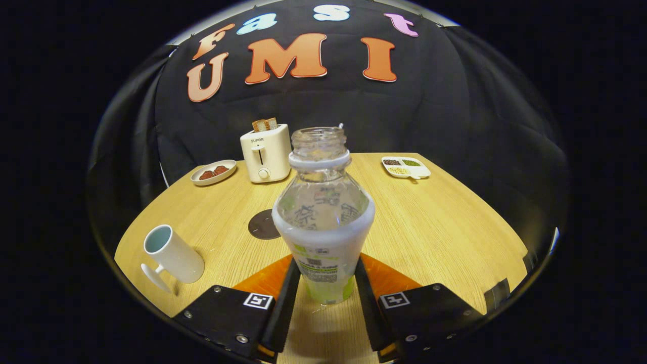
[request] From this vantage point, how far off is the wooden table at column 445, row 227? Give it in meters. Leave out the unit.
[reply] 0.248
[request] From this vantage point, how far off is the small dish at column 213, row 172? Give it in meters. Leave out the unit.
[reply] 0.546
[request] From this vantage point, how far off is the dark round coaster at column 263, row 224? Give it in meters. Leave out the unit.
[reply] 0.285
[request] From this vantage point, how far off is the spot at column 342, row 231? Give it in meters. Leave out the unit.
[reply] 0.076
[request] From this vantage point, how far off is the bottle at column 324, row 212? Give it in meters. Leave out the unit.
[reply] 0.076
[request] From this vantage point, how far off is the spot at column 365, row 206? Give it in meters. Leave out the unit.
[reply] 0.084
